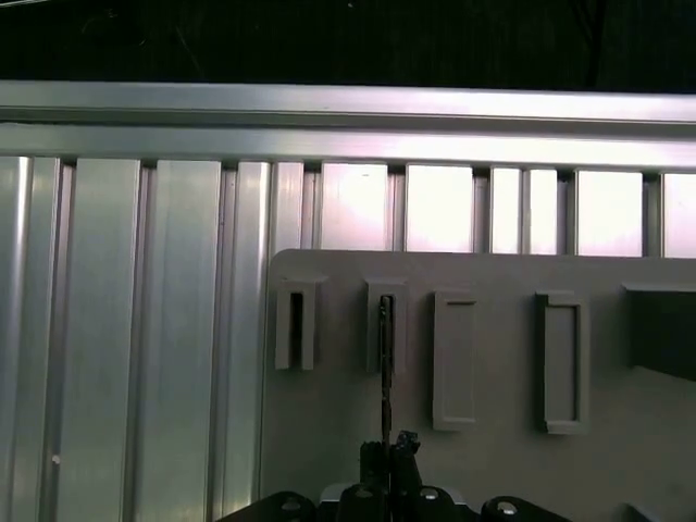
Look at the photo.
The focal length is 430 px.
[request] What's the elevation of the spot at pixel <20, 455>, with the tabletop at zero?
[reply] 0 centimetres
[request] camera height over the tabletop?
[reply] 20 centimetres
